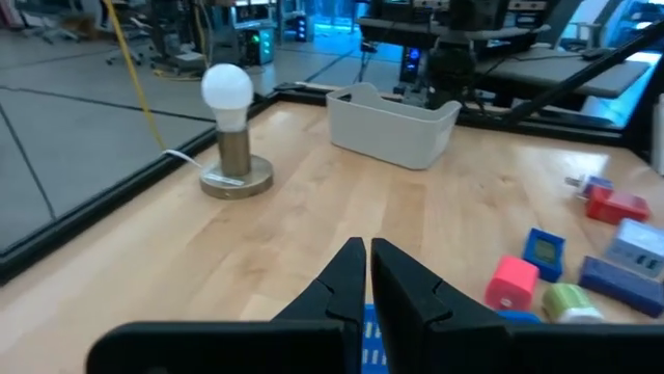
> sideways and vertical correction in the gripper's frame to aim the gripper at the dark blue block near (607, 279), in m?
Right 0.245 m, then down 0.130 m.
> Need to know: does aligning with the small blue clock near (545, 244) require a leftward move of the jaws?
No.
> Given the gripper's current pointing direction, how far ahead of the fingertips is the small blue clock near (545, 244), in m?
About 0.223 m.
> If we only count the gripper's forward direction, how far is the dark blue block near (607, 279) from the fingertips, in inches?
About 6.6 in.
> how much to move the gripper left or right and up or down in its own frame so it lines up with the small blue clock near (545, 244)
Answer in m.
Right 0.216 m, then down 0.123 m.
